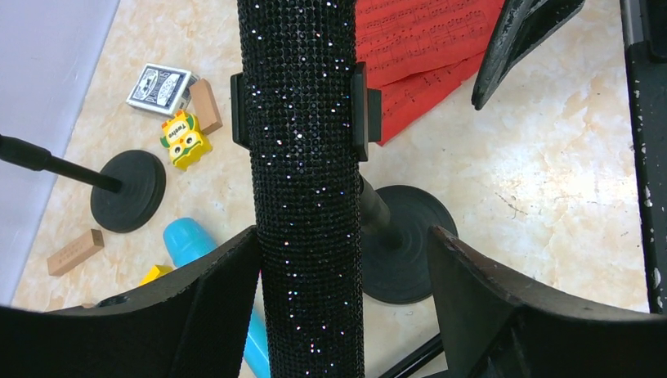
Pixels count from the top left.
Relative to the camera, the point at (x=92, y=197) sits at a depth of 0.46 metres.
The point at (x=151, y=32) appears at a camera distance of 0.56 metres.
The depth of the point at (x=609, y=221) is 0.28 metres.
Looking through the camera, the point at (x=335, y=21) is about 0.11 metres away.
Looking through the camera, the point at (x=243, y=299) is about 0.12 metres away.
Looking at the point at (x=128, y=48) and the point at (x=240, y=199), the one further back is the point at (x=128, y=48).
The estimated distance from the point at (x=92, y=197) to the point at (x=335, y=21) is 0.47 metres.
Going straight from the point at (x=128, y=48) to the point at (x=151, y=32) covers 0.05 metres.
